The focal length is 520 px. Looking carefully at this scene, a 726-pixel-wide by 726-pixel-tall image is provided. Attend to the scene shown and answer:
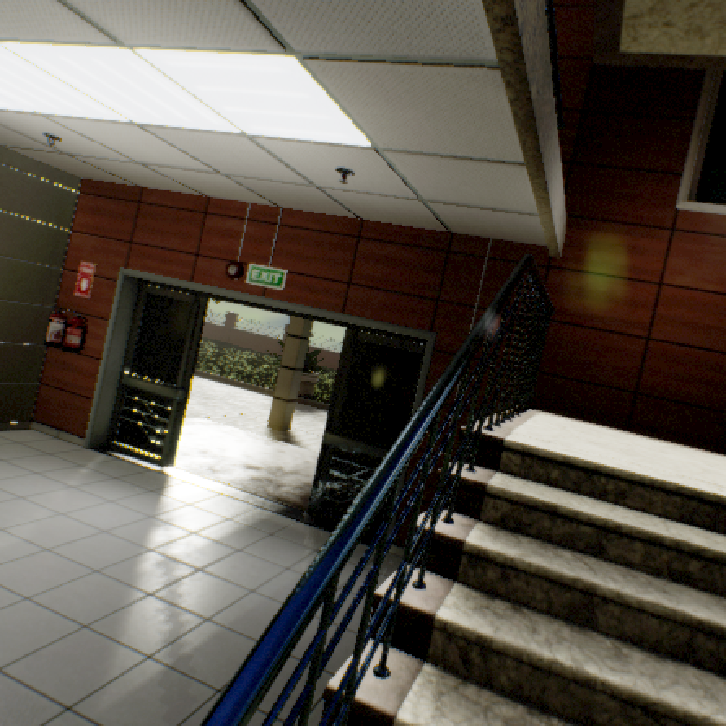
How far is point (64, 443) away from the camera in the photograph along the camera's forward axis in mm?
6969

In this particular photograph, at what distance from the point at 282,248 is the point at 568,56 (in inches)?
138

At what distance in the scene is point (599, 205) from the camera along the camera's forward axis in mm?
4585

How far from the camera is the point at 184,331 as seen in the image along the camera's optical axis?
677 centimetres

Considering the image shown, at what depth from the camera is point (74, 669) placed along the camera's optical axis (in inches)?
121

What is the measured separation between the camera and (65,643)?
10.8 feet

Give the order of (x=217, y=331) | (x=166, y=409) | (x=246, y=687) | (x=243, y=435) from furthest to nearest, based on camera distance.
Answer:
(x=217, y=331) > (x=243, y=435) > (x=166, y=409) > (x=246, y=687)

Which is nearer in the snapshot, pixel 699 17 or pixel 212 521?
pixel 699 17

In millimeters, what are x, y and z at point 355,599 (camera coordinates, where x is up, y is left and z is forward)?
(-593, 10, 1329)

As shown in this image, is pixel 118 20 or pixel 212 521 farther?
pixel 212 521

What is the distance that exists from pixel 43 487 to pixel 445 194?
4.72 metres

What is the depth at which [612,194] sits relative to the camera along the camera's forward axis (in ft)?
14.9

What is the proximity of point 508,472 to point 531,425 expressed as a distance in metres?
0.92

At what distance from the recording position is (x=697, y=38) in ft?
12.8

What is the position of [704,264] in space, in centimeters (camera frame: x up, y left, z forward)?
(87, -300, 422)

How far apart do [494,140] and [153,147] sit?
3.21m

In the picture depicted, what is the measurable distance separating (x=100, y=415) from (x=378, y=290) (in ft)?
13.1

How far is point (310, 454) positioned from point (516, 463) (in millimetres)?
6323

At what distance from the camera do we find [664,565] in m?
2.01

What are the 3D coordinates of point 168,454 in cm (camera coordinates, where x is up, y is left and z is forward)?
(-113, 234, 680)

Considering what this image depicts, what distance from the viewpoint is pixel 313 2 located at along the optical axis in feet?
6.45

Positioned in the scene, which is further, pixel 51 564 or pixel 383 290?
pixel 383 290

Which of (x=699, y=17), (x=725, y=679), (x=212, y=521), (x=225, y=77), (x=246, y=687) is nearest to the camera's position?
(x=246, y=687)
